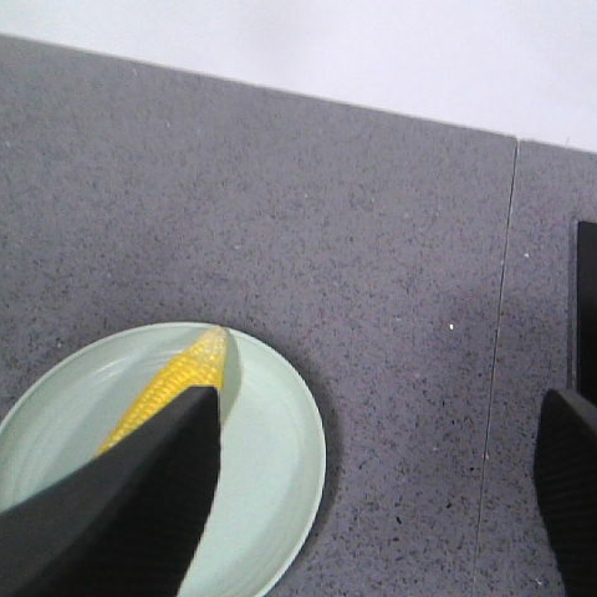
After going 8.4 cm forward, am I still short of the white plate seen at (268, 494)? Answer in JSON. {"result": true}
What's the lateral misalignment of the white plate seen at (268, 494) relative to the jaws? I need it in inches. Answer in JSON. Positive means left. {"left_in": 2.5}
